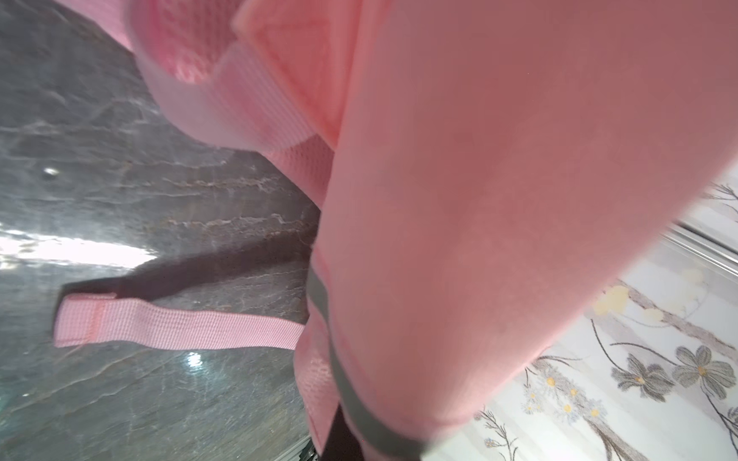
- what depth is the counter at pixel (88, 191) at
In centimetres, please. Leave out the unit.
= 9.9
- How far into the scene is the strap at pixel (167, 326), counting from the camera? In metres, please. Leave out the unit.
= 0.157
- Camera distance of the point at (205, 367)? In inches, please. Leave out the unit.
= 8.0
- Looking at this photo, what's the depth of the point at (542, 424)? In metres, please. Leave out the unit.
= 0.727
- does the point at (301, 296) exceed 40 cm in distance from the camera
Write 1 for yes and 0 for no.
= 0
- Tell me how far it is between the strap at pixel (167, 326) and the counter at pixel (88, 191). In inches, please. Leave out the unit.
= 3.4
